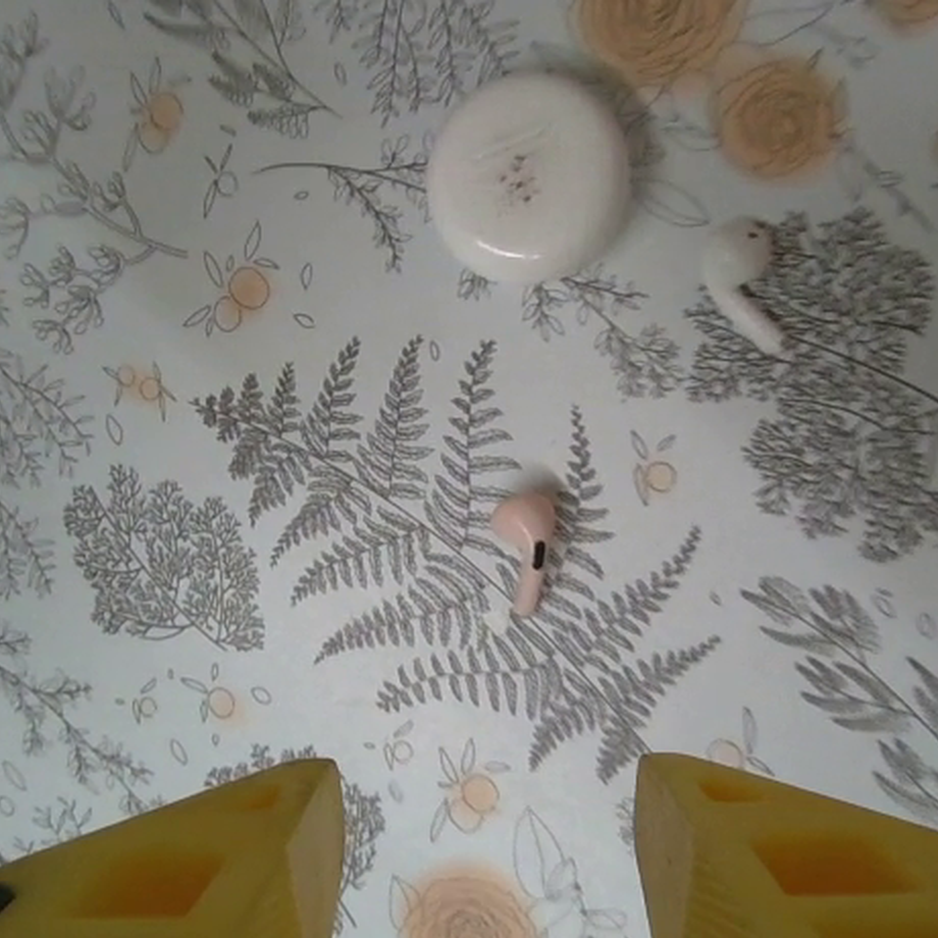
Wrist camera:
Query: To line the hand up with the white rounded disc near (529,182), how far left or right, and how far up or down in cm?
Result: Right: 1.1 centimetres, up: 5.8 centimetres
Query: Distance between end-effector fingertips and the earbud near (525,518) in cm?
Result: Roughly 11.2 centimetres
Query: would 6 centimetres of forward travel leave the gripper short of the white rounded disc near (529,182)
Answer yes or no.
Result: Yes
